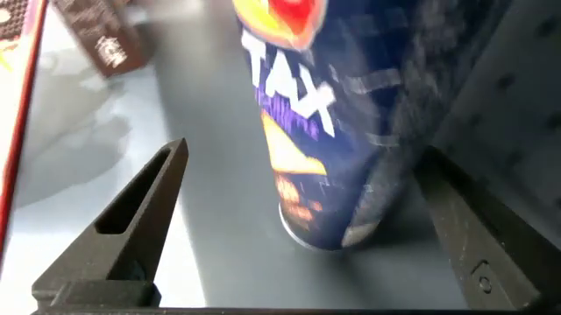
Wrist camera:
Q: Estimate the camera's range to the surface at 496,84.
A: It's 12.9cm away.
Q: What is the Euclidean distance between the can @ 324,131 and the surface at 546,266?
A: Close to 6.1cm.
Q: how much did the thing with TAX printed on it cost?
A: Can't tell the price from the photo.
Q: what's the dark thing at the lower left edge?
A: It's one of the gripper's fingers.
Q: What's the distance from my viewpoint to the can @ 324,131?
A: That's 8.2cm.
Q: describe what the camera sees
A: A dark blue cylindrical container with colorful printing stands on a grey surface between two dark gripper fingers, with a brown box-like object at the upper left and a dotted dark surface at the right.
